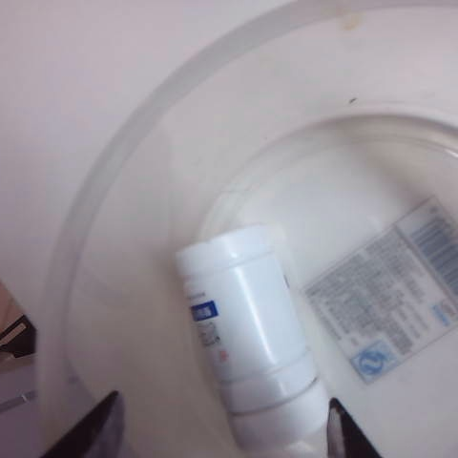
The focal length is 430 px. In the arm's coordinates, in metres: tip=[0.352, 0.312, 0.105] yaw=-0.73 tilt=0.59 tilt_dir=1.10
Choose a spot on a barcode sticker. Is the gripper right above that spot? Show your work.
Barcode sticker: pixel (406, 288)
Spot straight below the gripper: (255, 355)
Gap right in the picture ~ 0.047 m
Gap up in the picture ~ 0.018 m
Picture right, in the arm's axes = (cos(yaw), sin(yaw)) = (cos(-0.73), sin(-0.73)) = (0.745, -0.667)
Picture up, in the arm's axes = (-sin(yaw), cos(yaw)) = (0.667, 0.745)
Move = gap right * picture right + gap up * picture up = 0.047 * (0.745, -0.667) + 0.018 * (0.667, 0.745) = (0.047, -0.018) m
Goal = tip + move = (0.352, 0.312) + (0.047, -0.018) = (0.399, 0.294) m
Distance to move = sqrt(0.047**2 + (-0.018)**2) = 0.050 m
Lined up (within 0.02 m)? 0.050 >= 0.02, so no
